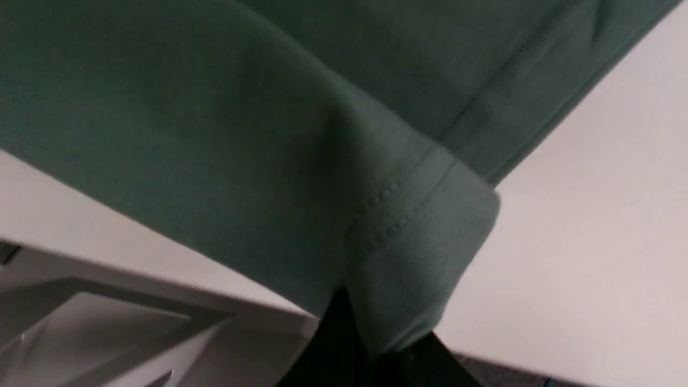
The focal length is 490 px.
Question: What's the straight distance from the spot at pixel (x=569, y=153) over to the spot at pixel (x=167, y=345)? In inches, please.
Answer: 13.3 inches

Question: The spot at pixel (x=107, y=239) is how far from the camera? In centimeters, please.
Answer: 19.5 centimeters

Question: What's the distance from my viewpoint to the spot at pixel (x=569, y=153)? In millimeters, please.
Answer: 172 millimeters

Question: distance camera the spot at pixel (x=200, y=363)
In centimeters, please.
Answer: 42.8 centimeters

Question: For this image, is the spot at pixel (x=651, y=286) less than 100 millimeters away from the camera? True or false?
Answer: false

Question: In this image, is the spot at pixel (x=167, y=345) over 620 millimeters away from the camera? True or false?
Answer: false

